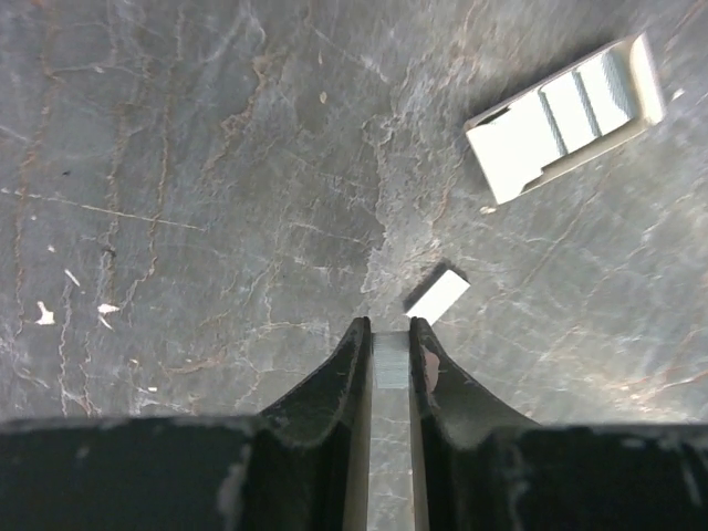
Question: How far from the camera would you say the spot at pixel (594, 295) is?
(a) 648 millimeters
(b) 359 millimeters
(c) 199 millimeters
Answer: c

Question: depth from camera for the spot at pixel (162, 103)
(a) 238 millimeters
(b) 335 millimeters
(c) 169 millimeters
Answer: c

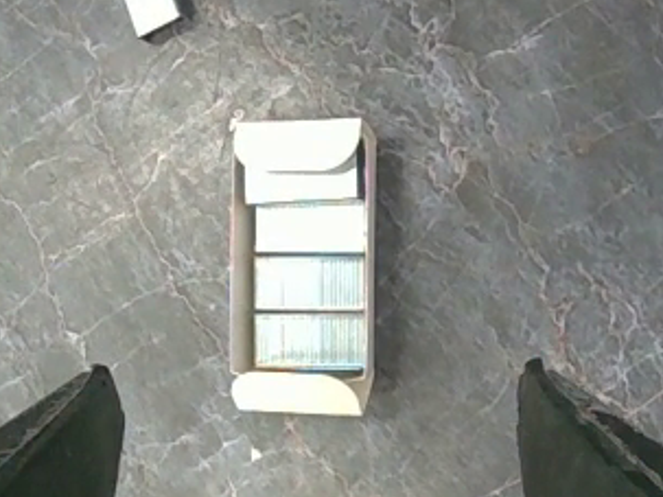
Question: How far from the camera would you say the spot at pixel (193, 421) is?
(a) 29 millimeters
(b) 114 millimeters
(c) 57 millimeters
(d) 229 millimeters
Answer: d

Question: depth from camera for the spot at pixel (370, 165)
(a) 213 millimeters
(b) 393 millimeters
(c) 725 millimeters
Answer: a

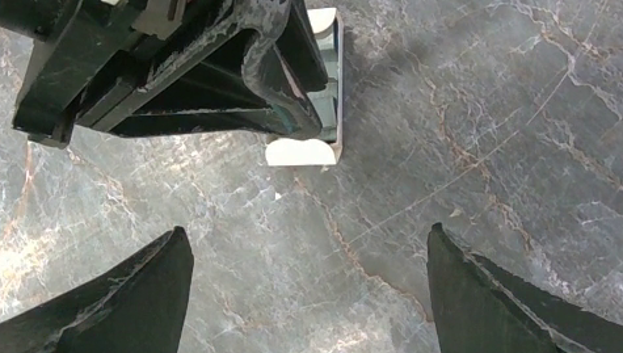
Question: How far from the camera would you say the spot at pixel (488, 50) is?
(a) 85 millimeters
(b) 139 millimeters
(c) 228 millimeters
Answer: c

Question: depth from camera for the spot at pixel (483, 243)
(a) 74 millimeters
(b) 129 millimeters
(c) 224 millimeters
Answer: c

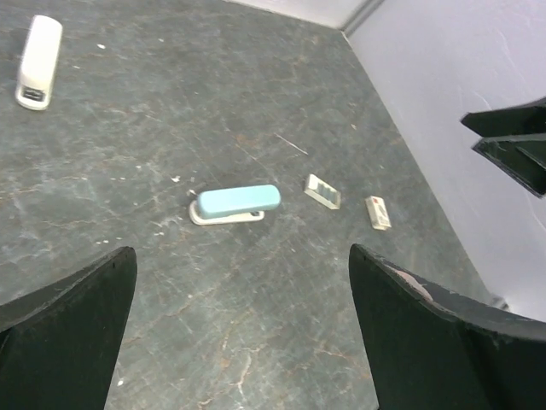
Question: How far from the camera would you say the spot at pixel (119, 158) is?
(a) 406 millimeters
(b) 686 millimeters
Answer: a

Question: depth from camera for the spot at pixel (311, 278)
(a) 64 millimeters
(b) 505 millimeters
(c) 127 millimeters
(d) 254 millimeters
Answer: b

